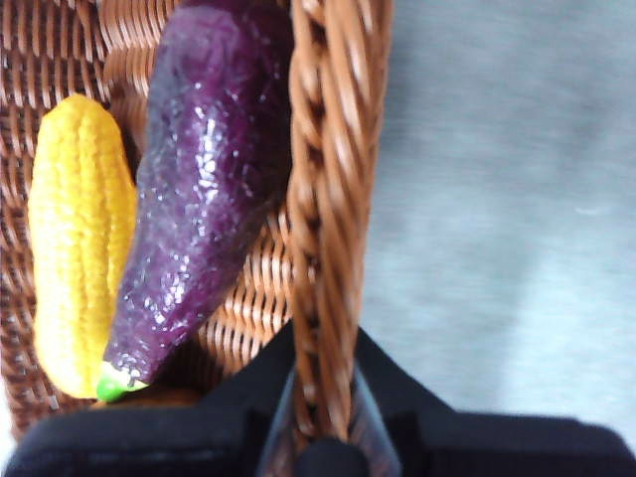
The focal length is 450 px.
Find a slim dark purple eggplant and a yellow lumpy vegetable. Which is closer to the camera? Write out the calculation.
Slim dark purple eggplant: pixel (213, 174), depth ≈ 12.5 cm
Yellow lumpy vegetable: pixel (82, 199), depth ≈ 17.0 cm
Comparison: 12.5 < 17.0
Closer to the camera: slim dark purple eggplant
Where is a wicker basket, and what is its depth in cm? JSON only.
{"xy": [65, 47], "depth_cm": 19.6}
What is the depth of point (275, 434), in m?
0.069
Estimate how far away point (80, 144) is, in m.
0.171
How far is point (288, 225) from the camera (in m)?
0.154
